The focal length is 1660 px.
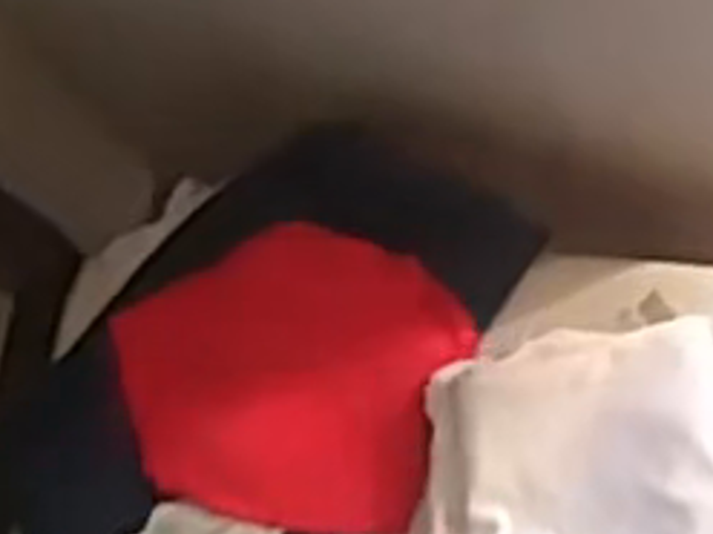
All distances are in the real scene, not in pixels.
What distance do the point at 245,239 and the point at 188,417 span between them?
93 millimetres

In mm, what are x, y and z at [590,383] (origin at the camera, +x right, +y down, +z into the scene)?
(114, 57, 807)

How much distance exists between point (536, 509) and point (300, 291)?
0.16 meters

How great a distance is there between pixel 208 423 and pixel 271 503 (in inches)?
1.97

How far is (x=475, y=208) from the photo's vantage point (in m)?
0.89

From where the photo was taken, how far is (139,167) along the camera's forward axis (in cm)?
122.8

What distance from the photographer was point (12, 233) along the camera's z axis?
85.2 cm

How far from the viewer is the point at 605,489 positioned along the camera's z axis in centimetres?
80.7

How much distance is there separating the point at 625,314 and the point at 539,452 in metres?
0.09

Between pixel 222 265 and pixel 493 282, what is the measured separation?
13.8 centimetres

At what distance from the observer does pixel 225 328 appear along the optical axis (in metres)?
0.84

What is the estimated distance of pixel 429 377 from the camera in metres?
0.83

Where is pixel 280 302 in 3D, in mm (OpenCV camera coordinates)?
(-37, 18, 839)

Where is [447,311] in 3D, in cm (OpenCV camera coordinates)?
(4.6, 2.3, 84.1)

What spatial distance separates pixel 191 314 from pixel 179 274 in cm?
2.1

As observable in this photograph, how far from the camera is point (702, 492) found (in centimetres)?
79.8

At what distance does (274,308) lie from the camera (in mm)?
838

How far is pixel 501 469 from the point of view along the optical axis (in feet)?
2.65
